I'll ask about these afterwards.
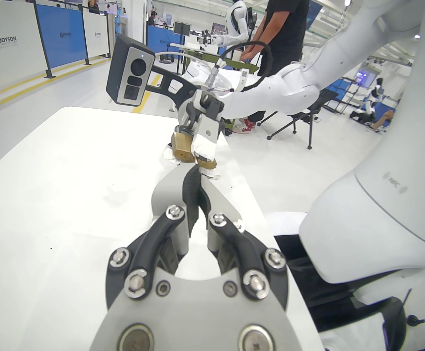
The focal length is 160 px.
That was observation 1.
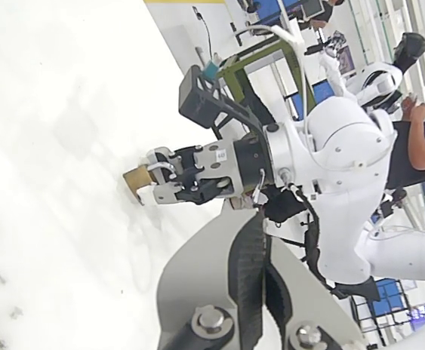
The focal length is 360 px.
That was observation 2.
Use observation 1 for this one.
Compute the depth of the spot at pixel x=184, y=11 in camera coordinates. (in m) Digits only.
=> 4.235
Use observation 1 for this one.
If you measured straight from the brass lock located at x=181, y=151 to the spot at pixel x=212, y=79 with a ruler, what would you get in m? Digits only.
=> 0.169
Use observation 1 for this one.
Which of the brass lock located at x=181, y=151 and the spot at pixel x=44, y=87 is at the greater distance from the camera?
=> spot at pixel x=44, y=87
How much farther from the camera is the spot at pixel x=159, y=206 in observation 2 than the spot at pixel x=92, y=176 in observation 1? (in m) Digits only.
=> 0.173
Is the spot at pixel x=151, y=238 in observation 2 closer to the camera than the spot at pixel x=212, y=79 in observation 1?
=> No.
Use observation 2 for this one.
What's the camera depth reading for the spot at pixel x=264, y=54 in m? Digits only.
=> 1.921
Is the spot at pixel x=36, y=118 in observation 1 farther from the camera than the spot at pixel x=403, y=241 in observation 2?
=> Yes.
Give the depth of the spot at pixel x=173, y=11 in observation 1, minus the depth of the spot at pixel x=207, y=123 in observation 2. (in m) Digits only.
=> 3.886
